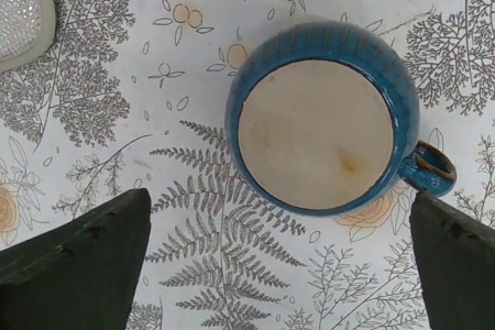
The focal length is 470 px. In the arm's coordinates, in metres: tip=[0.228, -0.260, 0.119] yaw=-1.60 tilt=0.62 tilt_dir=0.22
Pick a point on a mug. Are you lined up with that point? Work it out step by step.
Mug: pixel (321, 103)
Spot straight below the gripper: (297, 156)
Error right in the picture: about 0.009 m
Error up in the picture: about 0.022 m
Picture right, in the arm's axes = (cos(yaw), sin(yaw)) = (cos(-1.60), sin(-1.60)) = (-0.029, -1.000)
Picture up, in the arm's axes = (-sin(yaw), cos(yaw)) = (1.000, -0.029)
Move = error right * picture right + error up * picture up = 0.009 * (-0.029, -1.000) + 0.022 * (1.000, -0.029) = (0.022, -0.010) m
Target = tip + move = (0.228, -0.260) + (0.022, -0.010) = (0.250, -0.270) m
Length of the move = sqrt(0.022^2 + (-0.010)^2) = 0.024 m
Lined up (within 0.02 m)? 0.024 >= 0.02, so no
